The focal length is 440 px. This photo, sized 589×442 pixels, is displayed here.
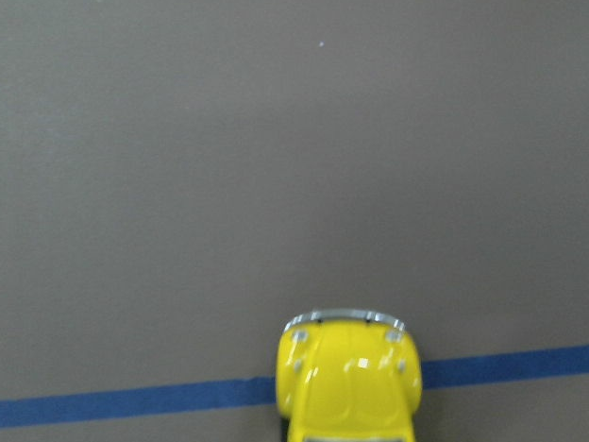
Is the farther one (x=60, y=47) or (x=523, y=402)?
(x=60, y=47)

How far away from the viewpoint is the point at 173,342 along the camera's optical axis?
0.593 feet

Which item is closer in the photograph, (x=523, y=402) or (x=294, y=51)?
(x=523, y=402)

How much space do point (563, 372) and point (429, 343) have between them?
55 millimetres

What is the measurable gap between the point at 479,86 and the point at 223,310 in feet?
0.491

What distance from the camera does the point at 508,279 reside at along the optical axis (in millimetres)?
182

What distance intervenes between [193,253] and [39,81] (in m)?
0.109

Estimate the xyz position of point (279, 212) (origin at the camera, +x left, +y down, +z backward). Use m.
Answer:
(0.006, -0.004, -0.188)

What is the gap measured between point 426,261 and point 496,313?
35 millimetres

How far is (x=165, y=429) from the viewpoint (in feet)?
0.575

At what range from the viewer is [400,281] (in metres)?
0.183

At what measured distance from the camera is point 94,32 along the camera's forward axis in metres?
0.205

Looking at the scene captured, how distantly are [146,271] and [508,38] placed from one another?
0.192m

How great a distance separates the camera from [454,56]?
19.9 centimetres

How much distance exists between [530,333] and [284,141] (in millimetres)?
131

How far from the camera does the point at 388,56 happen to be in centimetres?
20.0

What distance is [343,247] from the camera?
18.6 centimetres

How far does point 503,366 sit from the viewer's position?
17.8cm

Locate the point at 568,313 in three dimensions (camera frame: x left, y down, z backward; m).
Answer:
(-0.113, 0.038, -0.179)

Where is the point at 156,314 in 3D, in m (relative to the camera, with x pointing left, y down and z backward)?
(0.058, 0.039, -0.183)
